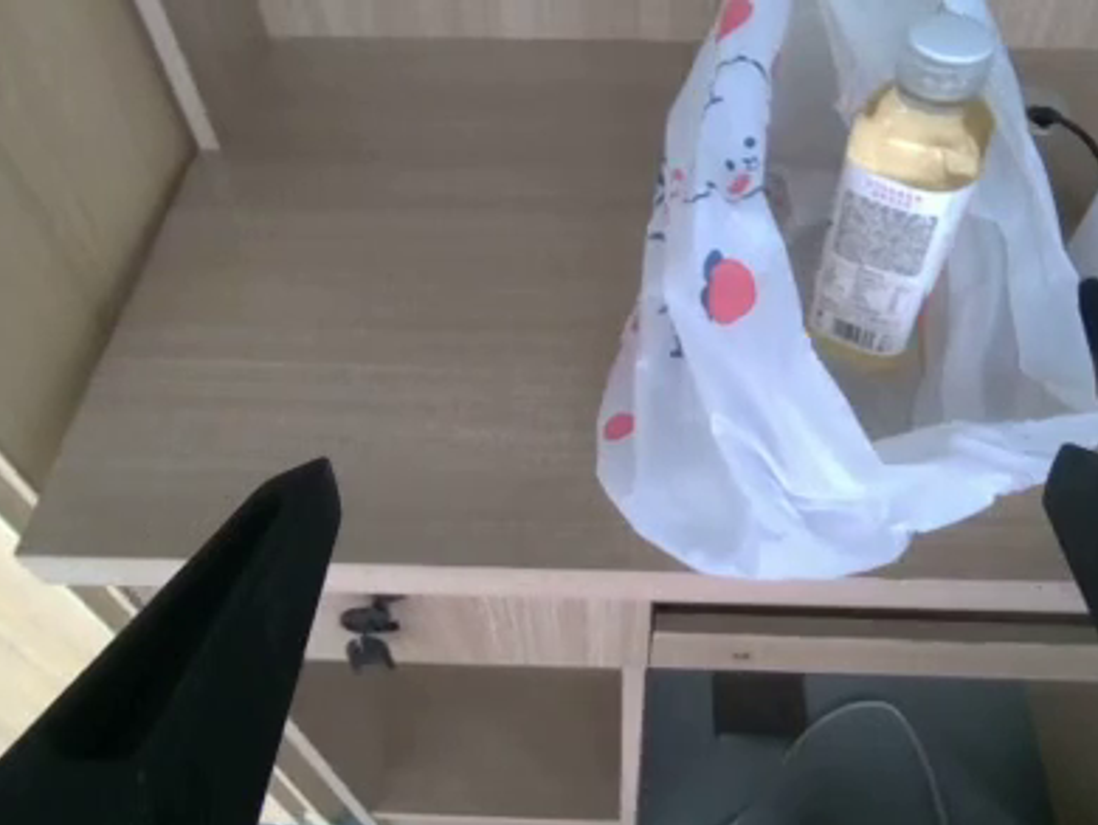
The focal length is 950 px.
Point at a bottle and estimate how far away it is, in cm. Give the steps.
Location: (924, 125)
Endpoints: (842, 170), (963, 208)
Size in pixels = √((963 - 842)² + (208 - 170)²) = 127 px
Real size ≈ 5.9 cm
Depth = focal length · real size / size in pixels = 950 · 5.9 / 127 = 44.1 cm
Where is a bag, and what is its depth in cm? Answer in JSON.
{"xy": [750, 477], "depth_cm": 39.5}
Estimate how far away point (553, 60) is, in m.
0.70
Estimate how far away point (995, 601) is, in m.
0.47
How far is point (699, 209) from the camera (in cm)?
38.3
